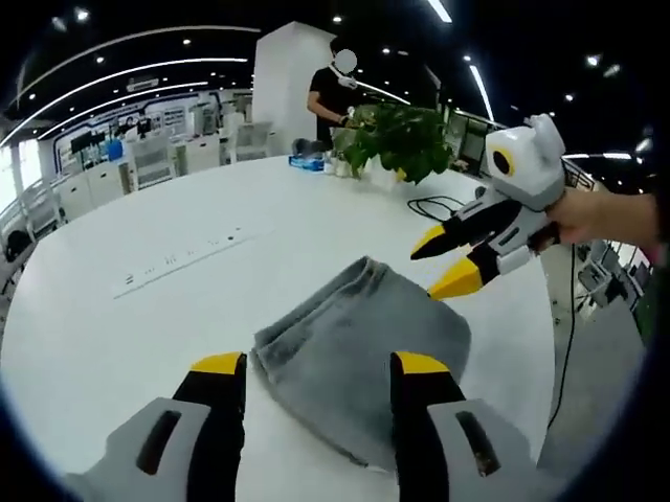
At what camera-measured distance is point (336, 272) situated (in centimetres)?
32.7

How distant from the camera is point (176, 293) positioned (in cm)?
25.1

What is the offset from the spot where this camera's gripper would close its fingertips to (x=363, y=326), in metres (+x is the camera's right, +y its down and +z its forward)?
(0.037, 0.020, 0.086)

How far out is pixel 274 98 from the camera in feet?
8.56

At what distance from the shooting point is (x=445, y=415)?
50 millimetres

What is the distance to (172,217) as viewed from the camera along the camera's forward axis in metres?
0.43

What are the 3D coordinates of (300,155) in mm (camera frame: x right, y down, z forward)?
(-110, -401, 825)

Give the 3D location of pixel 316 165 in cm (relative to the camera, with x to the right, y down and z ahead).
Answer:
(-4.5, -34.0, 79.7)

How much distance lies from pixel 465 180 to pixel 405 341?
57.78 inches

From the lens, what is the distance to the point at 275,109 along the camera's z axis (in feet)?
8.74

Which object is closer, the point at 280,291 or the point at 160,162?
the point at 280,291

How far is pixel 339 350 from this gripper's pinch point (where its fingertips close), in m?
0.07

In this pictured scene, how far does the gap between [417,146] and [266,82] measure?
3.44 m

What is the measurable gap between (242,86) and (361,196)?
20.336ft

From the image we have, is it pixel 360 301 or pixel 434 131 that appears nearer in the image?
pixel 360 301

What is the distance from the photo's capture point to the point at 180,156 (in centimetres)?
190.7

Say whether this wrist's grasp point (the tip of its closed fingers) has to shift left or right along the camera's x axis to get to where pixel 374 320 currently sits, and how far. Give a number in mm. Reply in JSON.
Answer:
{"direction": "right", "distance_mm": 49}

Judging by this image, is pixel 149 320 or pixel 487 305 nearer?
pixel 149 320

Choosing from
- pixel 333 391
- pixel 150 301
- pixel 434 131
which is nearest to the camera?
pixel 333 391

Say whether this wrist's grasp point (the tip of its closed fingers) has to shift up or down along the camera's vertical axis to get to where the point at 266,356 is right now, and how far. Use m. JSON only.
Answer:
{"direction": "down", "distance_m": 0.038}

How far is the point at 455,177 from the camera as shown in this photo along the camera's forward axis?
124.1 centimetres

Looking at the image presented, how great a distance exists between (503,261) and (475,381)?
149 millimetres

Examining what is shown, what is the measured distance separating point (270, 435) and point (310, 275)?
219 millimetres

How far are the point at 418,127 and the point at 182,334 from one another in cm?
69.3

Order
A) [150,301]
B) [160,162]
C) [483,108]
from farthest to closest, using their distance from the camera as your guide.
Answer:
[483,108]
[160,162]
[150,301]

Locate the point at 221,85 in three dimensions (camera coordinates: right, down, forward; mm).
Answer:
(-2837, -4511, 4076)

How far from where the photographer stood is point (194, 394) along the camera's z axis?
2.45 inches
